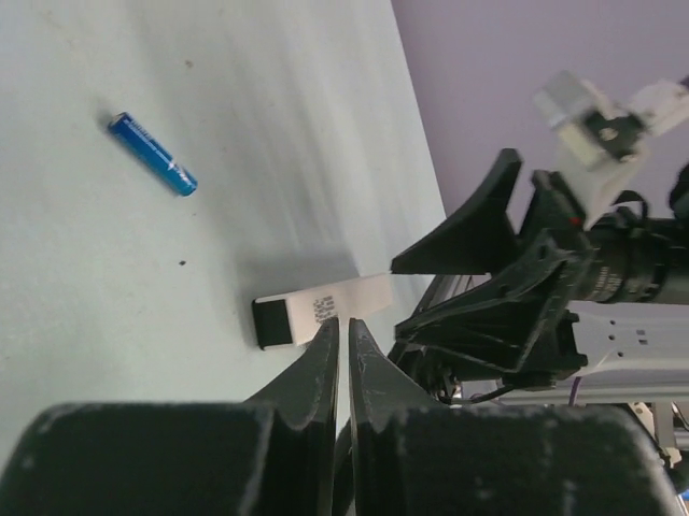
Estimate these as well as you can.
distance camera to pixel (438, 356):
49.8 cm
front-most of pixel (86, 268), pixel (446, 55):
Pixel (86, 268)
pixel (547, 174) camera range:
26.8 cm
pixel (348, 315) range from camera:
28.1 cm
depth reading for pixel (594, 294):
26.1 cm
camera range to pixel (273, 122):
28.9 cm
d(pixel (547, 174), pixel (273, 122)):
18.5 cm
pixel (86, 268) to pixel (446, 55) straight line:
68.7 cm
